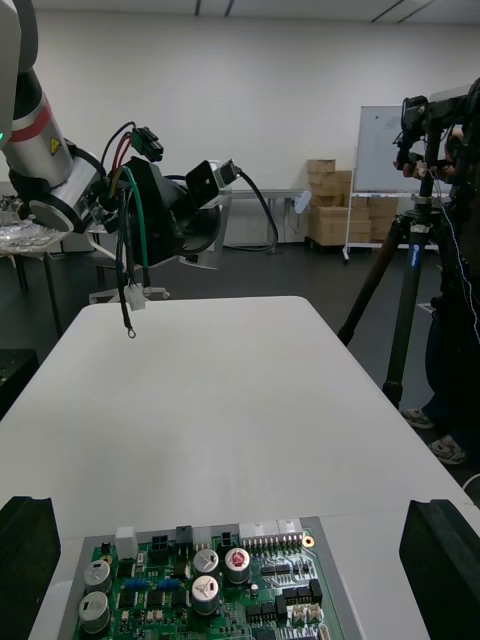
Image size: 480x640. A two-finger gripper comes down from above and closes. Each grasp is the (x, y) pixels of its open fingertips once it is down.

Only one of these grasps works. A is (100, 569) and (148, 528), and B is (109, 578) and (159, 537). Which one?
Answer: A

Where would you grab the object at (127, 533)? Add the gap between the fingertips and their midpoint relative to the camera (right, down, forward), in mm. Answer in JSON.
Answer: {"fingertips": [[104, 545], [150, 552]], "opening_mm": 36, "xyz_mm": [-81, 173, 295]}

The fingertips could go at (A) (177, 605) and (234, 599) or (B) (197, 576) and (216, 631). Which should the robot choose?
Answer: A

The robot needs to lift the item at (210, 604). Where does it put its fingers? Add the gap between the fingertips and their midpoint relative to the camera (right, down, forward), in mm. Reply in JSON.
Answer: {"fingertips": [[180, 588], [232, 611]], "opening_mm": 39, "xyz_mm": [-19, 188, 262]}

